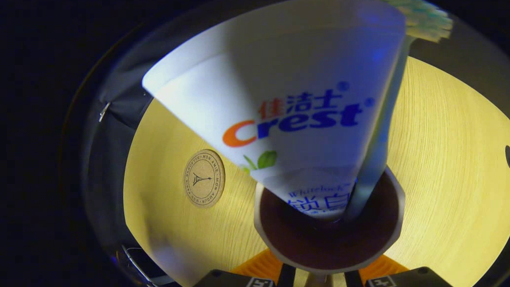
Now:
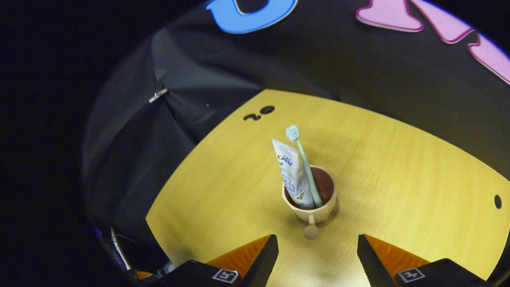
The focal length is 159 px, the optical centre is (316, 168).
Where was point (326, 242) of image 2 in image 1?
[218, 231]
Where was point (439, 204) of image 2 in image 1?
[410, 161]
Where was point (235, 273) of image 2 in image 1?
on the gripper
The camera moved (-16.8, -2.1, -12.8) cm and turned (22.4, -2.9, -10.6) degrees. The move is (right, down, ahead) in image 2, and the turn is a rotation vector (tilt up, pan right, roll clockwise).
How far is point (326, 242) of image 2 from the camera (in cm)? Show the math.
Same point in image 1: (218, 231)
Lens distortion: too large to triangulate
Estimated depth ≈ 26.4 cm
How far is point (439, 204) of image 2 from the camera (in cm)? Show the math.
Same point in image 1: (410, 161)
Lens distortion: too large to triangulate
Estimated depth ≈ 27.5 cm
